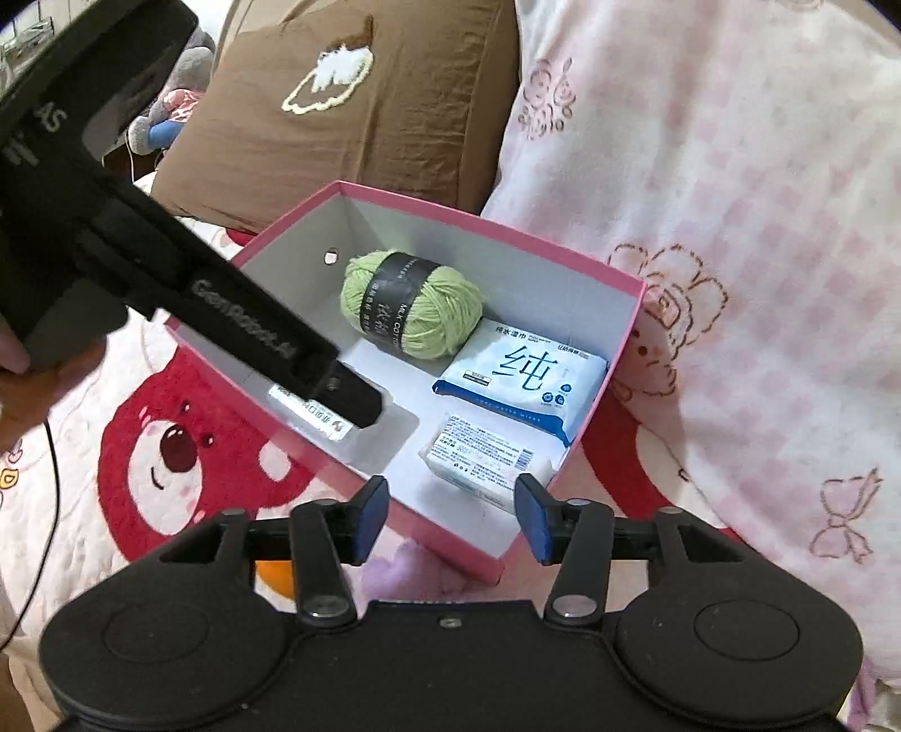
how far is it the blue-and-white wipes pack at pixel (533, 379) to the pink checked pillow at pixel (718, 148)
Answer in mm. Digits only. 211
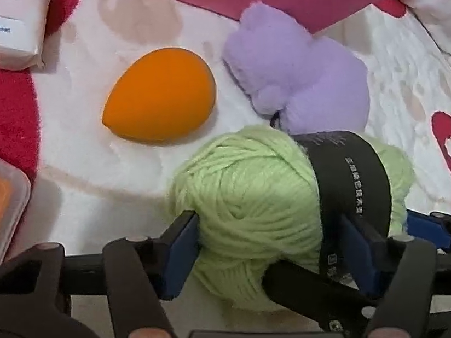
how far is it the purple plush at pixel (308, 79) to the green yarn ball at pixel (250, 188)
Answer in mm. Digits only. 91
